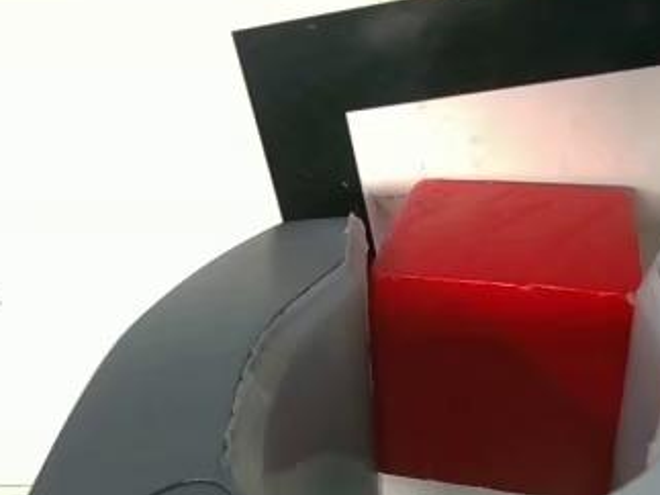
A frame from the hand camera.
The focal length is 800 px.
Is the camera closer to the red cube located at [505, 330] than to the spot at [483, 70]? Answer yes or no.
Yes.
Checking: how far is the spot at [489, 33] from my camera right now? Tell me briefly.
About 0.142m.
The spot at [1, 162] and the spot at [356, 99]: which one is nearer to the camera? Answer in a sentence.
It looks like the spot at [356, 99] is nearer.
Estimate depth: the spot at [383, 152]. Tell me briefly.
0.156m from the camera.
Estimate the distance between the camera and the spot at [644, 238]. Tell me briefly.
0.153m, roughly.
